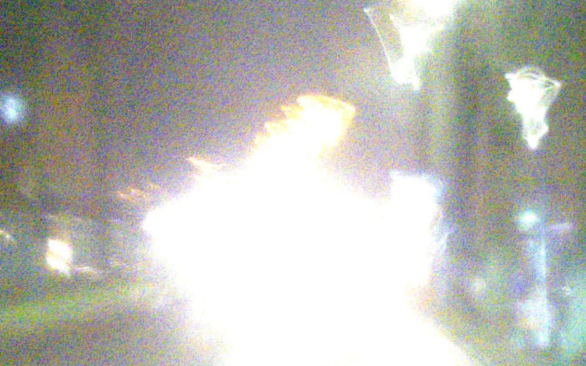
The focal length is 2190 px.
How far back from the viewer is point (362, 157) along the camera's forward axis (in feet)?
253

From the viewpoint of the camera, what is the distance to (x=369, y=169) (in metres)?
77.3

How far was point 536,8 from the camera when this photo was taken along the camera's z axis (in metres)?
37.1

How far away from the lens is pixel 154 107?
6408 cm

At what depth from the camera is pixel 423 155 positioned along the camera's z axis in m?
77.3

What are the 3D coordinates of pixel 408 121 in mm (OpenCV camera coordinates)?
(4083, -2151, 77317)

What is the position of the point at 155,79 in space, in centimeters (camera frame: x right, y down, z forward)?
(-403, -301, 6440)

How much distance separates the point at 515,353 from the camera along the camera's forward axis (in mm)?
27881

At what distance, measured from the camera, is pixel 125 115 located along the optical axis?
55.9 m

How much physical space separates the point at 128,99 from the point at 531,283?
21.9m

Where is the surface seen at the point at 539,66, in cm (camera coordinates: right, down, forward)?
(413, -194, 3665)

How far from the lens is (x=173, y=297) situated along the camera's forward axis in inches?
2785

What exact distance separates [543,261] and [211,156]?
40952 mm

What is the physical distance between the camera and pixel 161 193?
232ft
